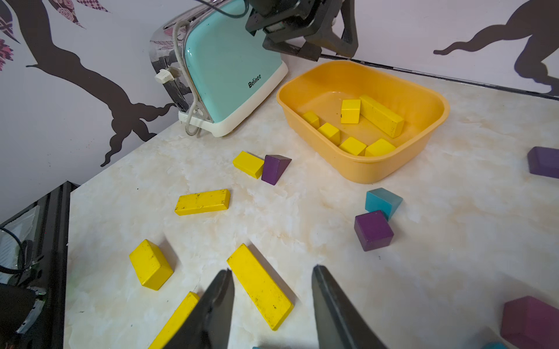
If the yellow bar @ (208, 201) is the reference, is the yellow block @ (272, 303) closer to the camera or farther away? Answer: closer
With respect to the picture, does the yellow bar head down or up to reach the yellow block @ (272, 303)? Answer: down
Is the robot hand farther right than the yellow bar? Return a boolean. Answer: true
